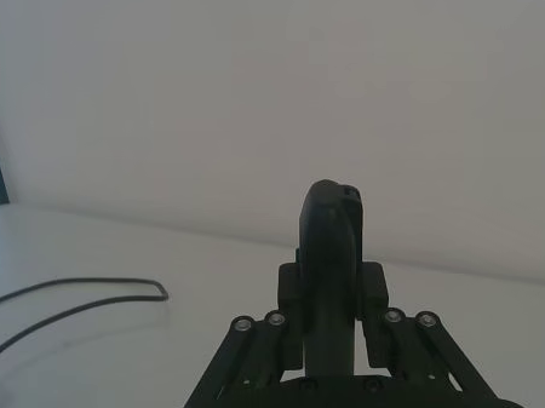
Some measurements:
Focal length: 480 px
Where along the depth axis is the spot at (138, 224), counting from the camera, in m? ~0.681 m
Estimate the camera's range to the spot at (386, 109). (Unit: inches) ~20.4 in
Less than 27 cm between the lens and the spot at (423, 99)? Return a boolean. false
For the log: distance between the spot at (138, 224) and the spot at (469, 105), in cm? ~45.9 cm
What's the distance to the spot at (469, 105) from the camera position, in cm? ~48.4 cm
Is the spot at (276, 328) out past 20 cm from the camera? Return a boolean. false
